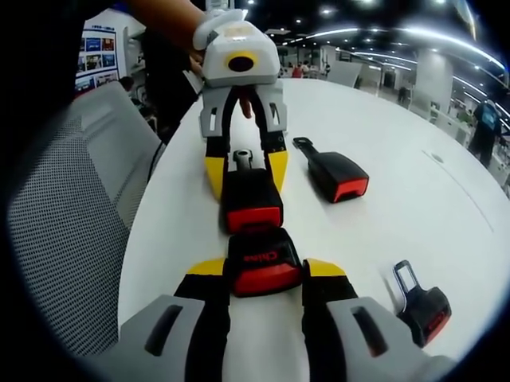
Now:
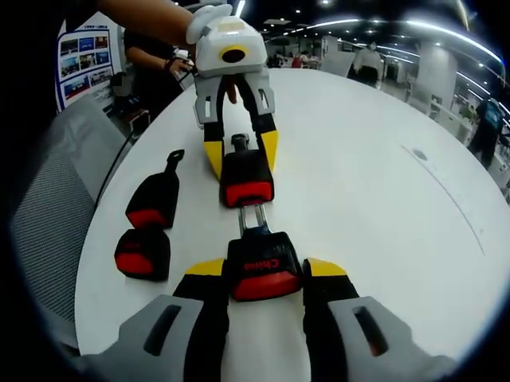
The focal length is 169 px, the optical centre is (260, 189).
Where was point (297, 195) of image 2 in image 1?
[379, 193]
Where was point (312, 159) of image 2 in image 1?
[374, 165]
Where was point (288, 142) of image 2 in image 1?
[348, 149]
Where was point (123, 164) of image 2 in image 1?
[164, 163]
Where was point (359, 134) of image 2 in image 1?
[393, 144]
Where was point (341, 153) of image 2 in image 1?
[390, 160]
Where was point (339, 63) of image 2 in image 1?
[347, 74]
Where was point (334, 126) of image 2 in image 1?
[373, 137]
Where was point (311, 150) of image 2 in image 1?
[370, 157]
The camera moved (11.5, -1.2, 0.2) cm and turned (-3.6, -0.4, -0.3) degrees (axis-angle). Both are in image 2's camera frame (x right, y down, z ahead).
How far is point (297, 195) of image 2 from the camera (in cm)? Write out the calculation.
Same point in image 1: (379, 193)
Lens distortion: too large to triangulate
Estimated depth ≈ 17.7 cm
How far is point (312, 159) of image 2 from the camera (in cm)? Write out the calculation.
Same point in image 1: (374, 165)
Lens distortion: too large to triangulate
Estimated depth ≈ 22.1 cm
